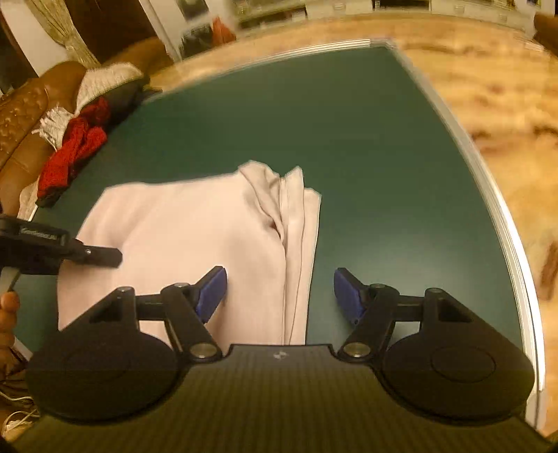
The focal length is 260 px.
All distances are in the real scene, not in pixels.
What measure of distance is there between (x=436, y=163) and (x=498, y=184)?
0.055 metres

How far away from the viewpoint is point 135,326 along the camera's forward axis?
0.198 feet

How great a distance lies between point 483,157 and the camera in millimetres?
162

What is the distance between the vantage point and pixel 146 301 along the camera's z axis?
8.1 cm

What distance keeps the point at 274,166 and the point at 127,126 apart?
0.392 meters

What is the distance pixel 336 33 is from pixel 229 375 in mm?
614

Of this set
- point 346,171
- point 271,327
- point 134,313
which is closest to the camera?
point 134,313

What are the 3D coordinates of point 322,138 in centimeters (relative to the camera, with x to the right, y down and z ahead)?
(3.8, -7.3, 23.3)

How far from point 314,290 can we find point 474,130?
0.203 metres

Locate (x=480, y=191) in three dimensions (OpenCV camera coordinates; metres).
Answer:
(0.147, -0.019, 0.150)

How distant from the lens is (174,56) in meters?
1.831

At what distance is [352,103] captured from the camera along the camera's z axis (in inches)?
10.02

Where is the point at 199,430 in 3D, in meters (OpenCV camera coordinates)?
(-0.014, 0.037, 0.032)

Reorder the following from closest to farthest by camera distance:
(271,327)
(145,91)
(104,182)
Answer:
(271,327) → (104,182) → (145,91)

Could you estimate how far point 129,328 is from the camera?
5.8cm

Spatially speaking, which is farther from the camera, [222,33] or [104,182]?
[222,33]

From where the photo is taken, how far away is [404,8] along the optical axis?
3.896 feet

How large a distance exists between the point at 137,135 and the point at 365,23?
22.33 inches

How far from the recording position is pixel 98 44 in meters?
1.718

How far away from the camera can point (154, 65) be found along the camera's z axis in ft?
4.282

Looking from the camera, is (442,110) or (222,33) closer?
(442,110)

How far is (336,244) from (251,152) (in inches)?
5.26

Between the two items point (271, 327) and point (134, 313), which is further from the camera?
point (271, 327)
